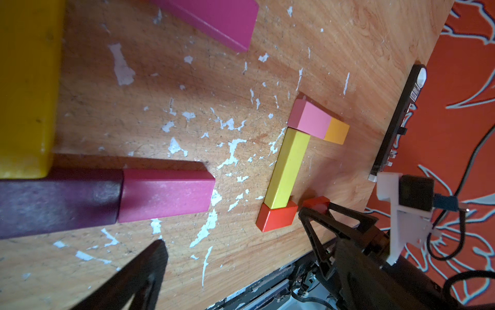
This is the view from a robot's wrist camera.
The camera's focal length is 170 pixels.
The matte magenta block at pixel column 158, row 193: how wide? 3.0 centimeters
Give me the range from the camera to the matte magenta block at pixel column 158, row 193. 11.3 centimeters
What's the camera depth reading for the long yellow block at pixel column 294, row 144? 18.9 centimeters
